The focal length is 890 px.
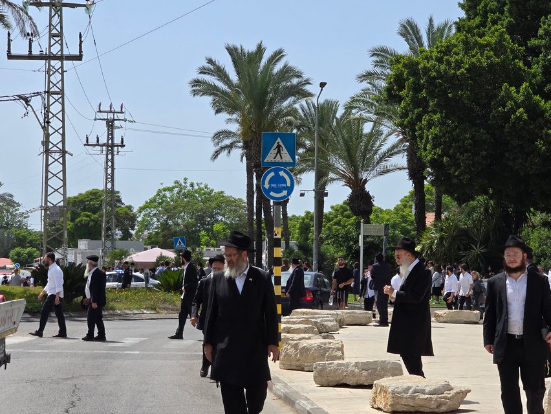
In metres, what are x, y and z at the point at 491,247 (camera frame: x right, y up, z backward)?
(8.64, -1.63, -35.18)

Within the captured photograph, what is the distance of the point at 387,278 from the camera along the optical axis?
20089mm

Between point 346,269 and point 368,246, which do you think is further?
point 368,246

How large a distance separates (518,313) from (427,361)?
637 cm

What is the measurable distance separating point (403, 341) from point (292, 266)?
1967cm

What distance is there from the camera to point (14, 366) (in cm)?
1321

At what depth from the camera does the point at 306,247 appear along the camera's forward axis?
241 feet

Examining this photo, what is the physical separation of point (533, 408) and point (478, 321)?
59.1 ft

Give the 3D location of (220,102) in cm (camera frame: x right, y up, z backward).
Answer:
(-255, 491, -4163)

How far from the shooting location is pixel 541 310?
6.93 metres

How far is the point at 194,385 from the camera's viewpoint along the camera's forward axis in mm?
11339

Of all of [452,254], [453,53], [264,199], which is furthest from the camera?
[264,199]

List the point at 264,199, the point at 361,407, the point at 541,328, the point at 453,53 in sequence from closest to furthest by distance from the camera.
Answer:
the point at 541,328 < the point at 361,407 < the point at 453,53 < the point at 264,199

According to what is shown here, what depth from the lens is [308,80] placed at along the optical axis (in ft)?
138

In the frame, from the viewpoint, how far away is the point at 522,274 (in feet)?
23.1

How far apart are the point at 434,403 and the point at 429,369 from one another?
11.9 ft

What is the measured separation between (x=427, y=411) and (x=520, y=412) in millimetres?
1849

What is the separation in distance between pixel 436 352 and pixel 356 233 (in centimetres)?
3294

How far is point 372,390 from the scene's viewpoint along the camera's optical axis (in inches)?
355

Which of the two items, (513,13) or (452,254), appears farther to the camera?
(452,254)

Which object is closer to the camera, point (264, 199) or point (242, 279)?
point (242, 279)

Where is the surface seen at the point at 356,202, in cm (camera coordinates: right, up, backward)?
(401, 23, -4403)

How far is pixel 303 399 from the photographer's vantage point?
9.45m
